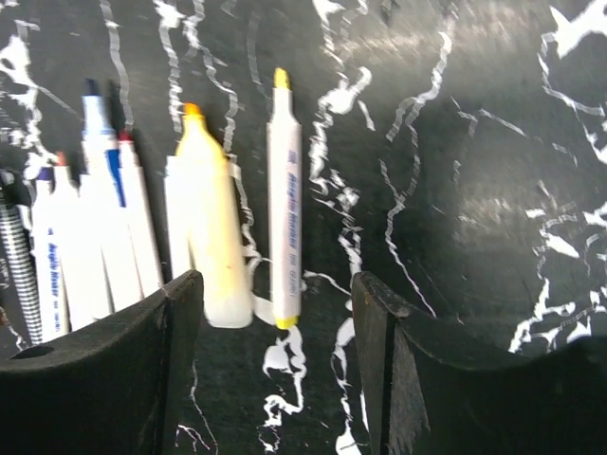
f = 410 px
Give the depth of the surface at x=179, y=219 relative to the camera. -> 192mm.
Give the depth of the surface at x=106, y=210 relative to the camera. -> 196mm.
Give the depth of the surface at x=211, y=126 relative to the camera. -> 181mm.
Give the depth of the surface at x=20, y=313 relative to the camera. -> 250mm.
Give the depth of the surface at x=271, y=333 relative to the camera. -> 204mm.
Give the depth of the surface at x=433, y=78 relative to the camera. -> 152mm.
